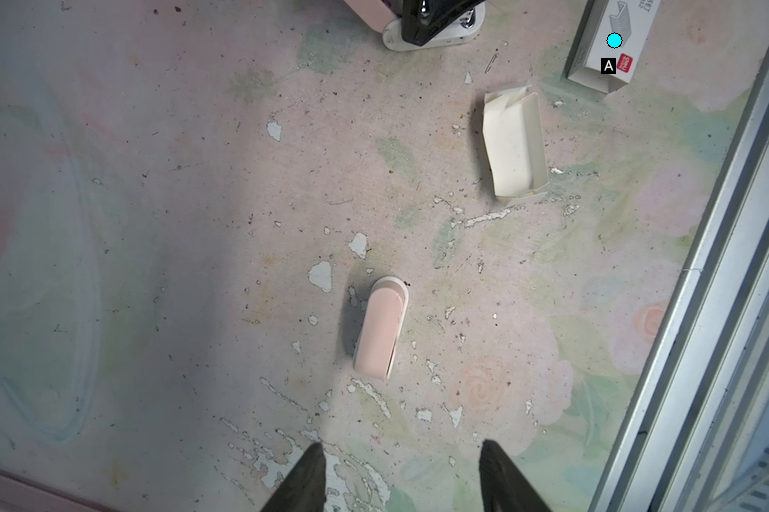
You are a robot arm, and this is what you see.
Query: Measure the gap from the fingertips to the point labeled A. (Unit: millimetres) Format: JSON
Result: {"result_mm": 245}
